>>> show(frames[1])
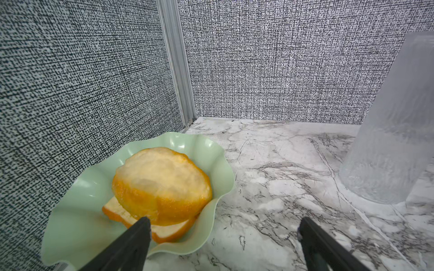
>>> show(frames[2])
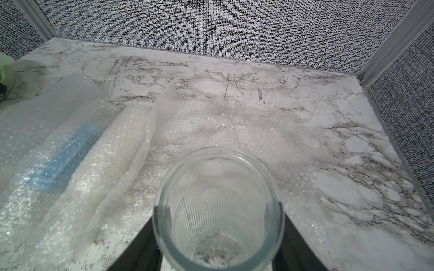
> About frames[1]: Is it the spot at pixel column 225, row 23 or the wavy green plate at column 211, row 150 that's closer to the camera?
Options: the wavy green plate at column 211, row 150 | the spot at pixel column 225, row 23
the wavy green plate at column 211, row 150
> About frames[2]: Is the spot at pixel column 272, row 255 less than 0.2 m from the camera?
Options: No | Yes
Yes
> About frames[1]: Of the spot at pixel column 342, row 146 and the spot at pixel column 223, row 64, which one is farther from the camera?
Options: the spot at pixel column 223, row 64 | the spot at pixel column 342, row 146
the spot at pixel column 223, row 64
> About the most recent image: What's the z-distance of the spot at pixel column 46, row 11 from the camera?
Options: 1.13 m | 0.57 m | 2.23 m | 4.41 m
0.57 m
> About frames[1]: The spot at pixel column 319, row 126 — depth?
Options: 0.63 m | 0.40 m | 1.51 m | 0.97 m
0.40 m
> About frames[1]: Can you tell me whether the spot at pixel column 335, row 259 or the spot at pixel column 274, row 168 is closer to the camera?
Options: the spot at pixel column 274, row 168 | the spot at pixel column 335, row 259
the spot at pixel column 335, row 259
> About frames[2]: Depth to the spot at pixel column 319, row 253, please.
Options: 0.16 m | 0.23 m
0.23 m
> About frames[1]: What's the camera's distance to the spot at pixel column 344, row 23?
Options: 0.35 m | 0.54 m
0.35 m
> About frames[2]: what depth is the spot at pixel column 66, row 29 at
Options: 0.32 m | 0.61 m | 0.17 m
0.61 m
